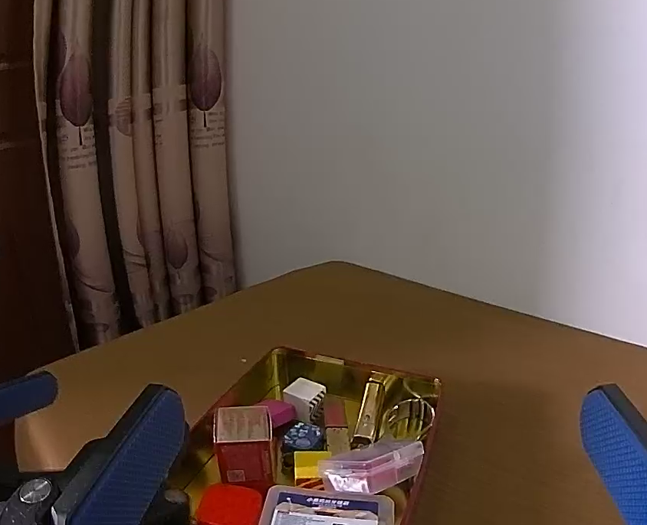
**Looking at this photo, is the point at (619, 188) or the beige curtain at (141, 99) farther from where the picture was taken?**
the beige curtain at (141, 99)

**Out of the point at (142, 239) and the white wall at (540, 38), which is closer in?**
the white wall at (540, 38)

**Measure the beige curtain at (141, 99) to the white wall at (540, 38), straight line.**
roughly 72.5 centimeters

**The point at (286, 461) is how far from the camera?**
roughly 35.8 centimeters

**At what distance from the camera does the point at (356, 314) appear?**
roughly 65.4 centimeters

